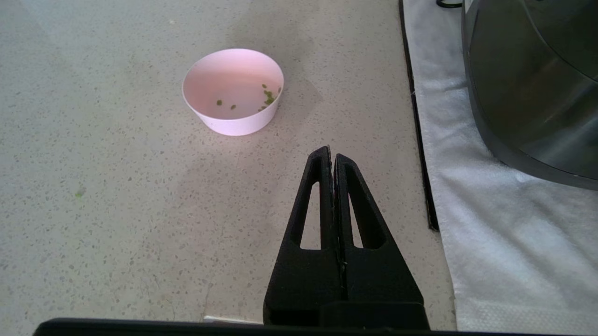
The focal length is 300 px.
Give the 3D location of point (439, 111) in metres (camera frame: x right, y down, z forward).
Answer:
(0.175, -0.077, 0.381)

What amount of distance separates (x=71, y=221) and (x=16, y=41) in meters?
0.347

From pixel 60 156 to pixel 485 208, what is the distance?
486 millimetres

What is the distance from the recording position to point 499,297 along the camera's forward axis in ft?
0.901

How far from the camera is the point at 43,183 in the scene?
0.344 meters

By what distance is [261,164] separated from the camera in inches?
13.88

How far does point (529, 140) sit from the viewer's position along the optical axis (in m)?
0.286

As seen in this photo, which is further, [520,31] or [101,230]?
[101,230]

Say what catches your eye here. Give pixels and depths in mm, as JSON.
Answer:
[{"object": "white cloth", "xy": [505, 219], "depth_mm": 312}, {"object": "small pink bowl", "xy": [233, 91], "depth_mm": 406}]

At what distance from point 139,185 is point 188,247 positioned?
99 mm

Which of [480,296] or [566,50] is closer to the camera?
[566,50]

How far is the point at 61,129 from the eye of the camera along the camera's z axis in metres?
0.381

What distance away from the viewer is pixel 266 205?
0.327 meters

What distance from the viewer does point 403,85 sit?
411 millimetres

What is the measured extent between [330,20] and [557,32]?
32.6 centimetres

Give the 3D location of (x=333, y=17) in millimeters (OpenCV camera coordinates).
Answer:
(54, -248, 488)

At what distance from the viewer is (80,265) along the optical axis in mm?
297

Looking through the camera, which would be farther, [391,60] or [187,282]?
[391,60]
